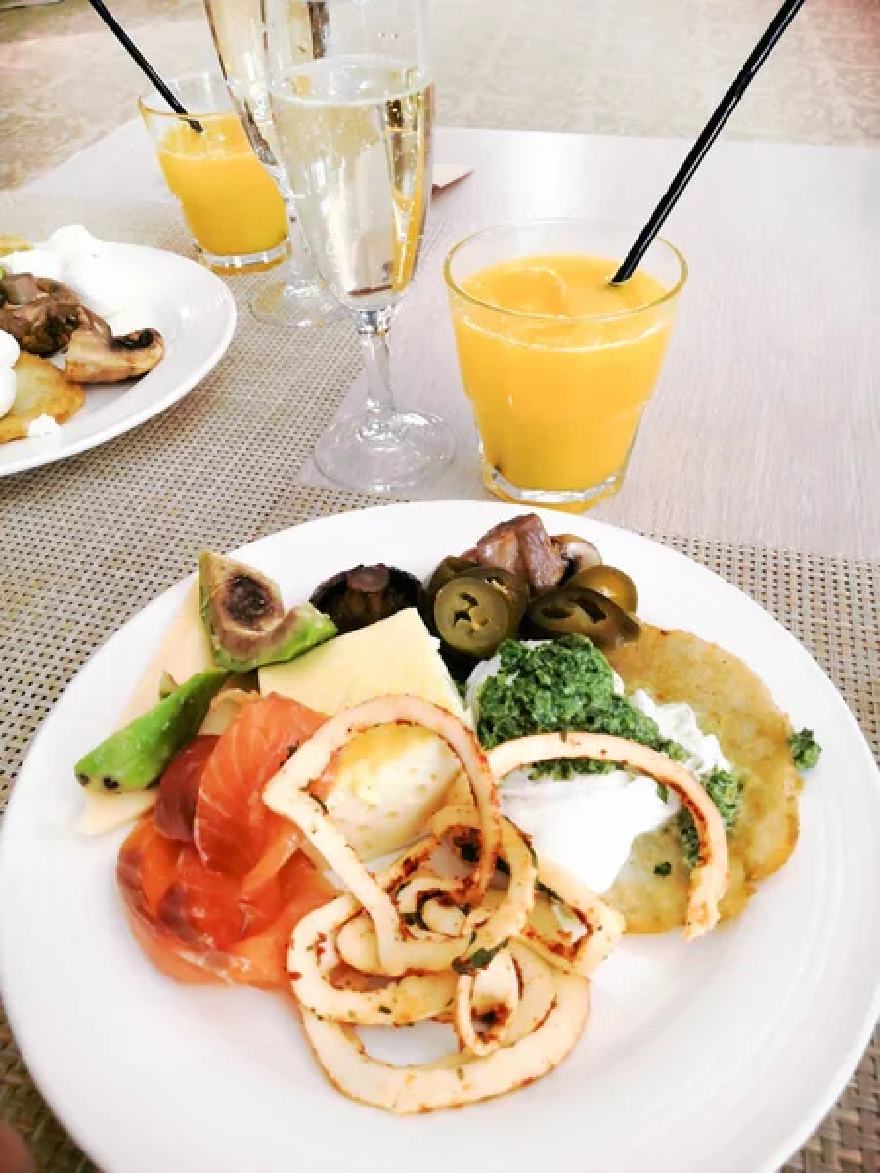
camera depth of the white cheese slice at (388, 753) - 38.1 centimetres
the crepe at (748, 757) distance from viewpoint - 38.5 centimetres
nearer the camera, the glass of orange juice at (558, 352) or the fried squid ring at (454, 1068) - The fried squid ring
